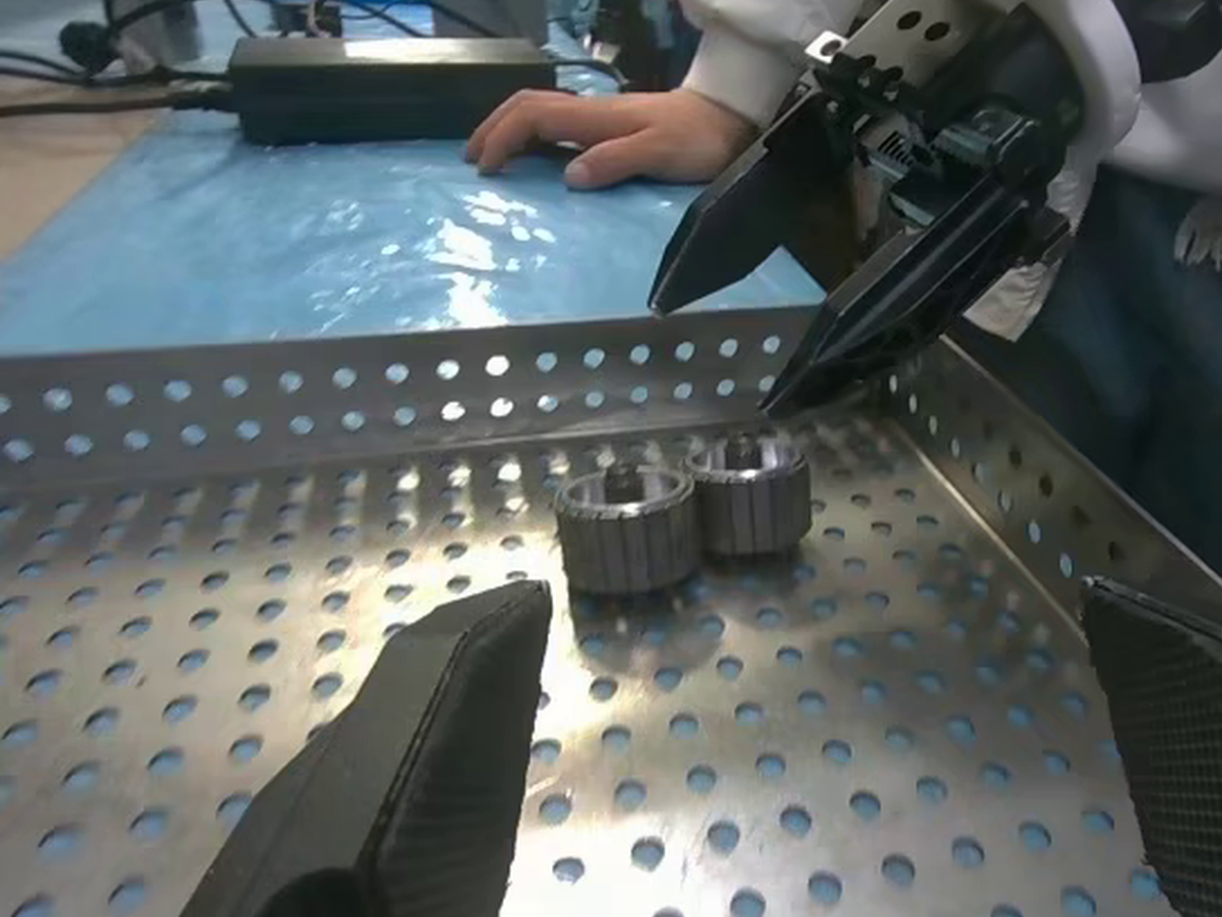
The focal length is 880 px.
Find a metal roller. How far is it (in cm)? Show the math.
Pixel: (625, 518)
Opposite edges: (559, 537), (697, 521)
Apparent span = sqrt((697 - 559)^2 + (537 - 521)^2) = 139 px
True span: about 3.5 cm
Depth = focal length * true span / apparent span = 880 * 3.5 / 139 = 22.2 cm
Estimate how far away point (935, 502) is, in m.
0.27
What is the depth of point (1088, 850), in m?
0.17
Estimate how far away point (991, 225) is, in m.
0.20
